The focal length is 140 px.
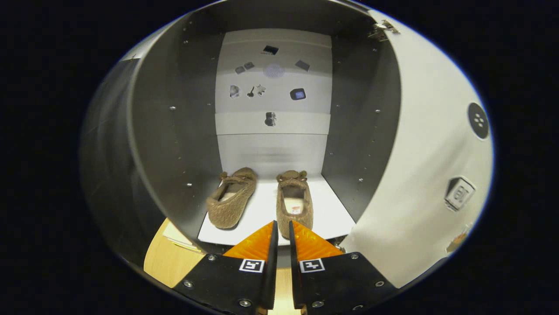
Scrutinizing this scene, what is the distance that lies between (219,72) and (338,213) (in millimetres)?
546

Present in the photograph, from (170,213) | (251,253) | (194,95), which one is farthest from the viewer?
(194,95)

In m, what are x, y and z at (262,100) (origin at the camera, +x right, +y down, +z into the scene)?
(-0.058, -0.199, 0.362)

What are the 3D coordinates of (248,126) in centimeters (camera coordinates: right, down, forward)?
(-9.9, -12.0, 38.6)

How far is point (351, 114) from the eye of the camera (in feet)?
0.94

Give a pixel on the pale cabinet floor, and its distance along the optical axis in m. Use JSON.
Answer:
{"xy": [332, 214], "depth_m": 0.310}

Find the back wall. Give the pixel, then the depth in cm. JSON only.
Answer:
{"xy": [273, 144], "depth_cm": 42.2}

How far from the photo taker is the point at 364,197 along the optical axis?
248mm

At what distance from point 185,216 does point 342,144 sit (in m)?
0.40

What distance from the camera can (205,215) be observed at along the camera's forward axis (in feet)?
0.92

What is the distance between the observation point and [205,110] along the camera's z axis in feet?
0.97

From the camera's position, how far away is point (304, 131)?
41.5 centimetres

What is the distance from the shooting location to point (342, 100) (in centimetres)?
31.8

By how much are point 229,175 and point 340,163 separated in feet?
1.14

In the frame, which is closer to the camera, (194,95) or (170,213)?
(170,213)

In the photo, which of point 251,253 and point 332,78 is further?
point 332,78

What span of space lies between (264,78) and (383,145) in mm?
354

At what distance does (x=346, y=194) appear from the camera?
32.3cm

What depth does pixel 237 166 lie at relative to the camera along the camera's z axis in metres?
0.44
